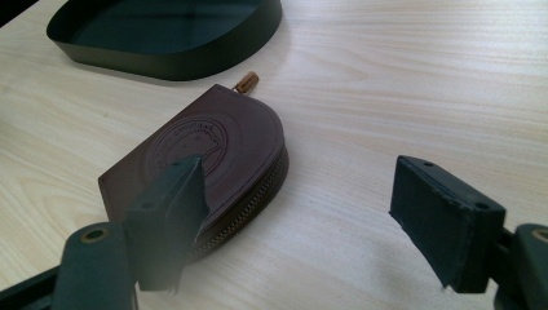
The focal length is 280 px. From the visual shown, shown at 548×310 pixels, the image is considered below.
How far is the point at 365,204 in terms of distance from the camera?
5.82 inches

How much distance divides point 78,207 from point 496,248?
23.1 cm

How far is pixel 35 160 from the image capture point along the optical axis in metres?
0.238

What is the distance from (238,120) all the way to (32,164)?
0.198m

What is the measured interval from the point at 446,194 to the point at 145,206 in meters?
0.077

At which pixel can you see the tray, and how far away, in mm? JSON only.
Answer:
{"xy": [160, 31], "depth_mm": 305}

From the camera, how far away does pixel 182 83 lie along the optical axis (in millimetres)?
245

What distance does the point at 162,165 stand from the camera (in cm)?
16.0

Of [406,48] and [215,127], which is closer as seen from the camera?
[215,127]

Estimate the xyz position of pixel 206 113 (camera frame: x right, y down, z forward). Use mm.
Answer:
(-43, -26, 178)

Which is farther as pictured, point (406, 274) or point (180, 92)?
point (180, 92)

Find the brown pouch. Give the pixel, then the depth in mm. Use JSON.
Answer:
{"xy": [213, 160], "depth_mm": 155}

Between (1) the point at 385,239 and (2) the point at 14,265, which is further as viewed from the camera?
(2) the point at 14,265

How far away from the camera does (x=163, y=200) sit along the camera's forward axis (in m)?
0.069

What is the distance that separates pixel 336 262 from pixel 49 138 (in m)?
0.268

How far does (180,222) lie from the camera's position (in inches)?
3.04

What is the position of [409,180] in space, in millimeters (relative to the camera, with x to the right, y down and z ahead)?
(43, 8, 89)

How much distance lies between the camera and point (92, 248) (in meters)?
0.058

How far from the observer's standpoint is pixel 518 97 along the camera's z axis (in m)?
0.159
